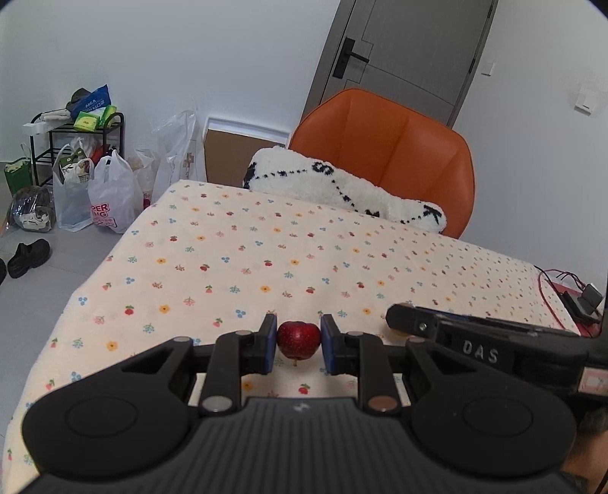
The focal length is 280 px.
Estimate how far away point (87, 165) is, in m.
0.996
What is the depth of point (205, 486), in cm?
3.4
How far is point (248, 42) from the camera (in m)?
1.099
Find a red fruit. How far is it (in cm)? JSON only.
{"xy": [298, 340], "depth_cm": 13.5}
